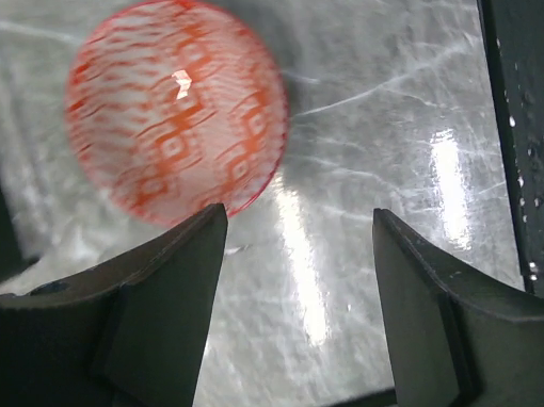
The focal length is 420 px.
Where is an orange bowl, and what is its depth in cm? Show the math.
Location: (178, 106)
Opposite edges: (68, 128), (285, 92)
Apparent size = sqrt((285 - 68)^2 + (128 - 92)^2) = 220 px
Real size ≈ 11.7 cm
Distance from the camera = focal length * real size / apparent size = 420 * 11.7 / 220 = 22.3 cm
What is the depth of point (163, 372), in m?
0.093
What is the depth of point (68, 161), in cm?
28.0
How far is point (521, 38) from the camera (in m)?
0.249
